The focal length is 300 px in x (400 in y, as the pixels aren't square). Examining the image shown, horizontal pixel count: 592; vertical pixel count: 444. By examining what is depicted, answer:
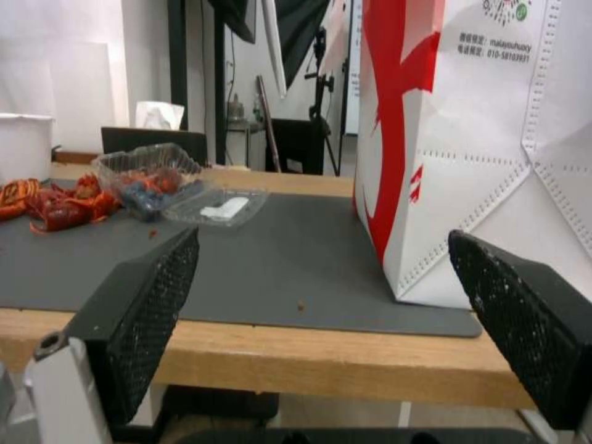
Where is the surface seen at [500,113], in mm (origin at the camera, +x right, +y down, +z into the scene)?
(156, -62, 227)

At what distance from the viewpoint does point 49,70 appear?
0.812 meters

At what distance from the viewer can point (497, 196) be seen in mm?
236

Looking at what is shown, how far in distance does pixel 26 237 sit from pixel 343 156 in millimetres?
2548

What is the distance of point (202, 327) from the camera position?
0.724 feet

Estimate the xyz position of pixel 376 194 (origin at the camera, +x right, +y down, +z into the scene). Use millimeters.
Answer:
(84, -21, 315)

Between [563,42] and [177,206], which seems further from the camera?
[177,206]

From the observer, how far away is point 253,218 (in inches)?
17.90

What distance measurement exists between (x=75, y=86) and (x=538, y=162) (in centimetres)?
96.7

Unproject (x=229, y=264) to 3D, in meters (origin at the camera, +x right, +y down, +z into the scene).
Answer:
(-0.070, 0.034, 0.312)

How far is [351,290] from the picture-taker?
27.3 cm

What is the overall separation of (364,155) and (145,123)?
655mm

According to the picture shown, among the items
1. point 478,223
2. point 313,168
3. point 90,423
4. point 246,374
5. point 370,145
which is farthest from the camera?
point 313,168

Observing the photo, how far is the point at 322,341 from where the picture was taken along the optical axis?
0.692ft

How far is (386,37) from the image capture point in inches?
11.07

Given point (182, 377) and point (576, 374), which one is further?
point (182, 377)

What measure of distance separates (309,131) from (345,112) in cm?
35.0

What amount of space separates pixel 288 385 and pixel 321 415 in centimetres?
111.4

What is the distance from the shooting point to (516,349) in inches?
3.20

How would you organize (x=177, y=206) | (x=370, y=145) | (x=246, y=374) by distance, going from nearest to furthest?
(x=246, y=374), (x=370, y=145), (x=177, y=206)

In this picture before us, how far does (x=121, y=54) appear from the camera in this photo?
0.798 meters

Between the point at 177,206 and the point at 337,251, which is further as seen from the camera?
the point at 177,206

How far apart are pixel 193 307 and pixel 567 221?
1.001ft
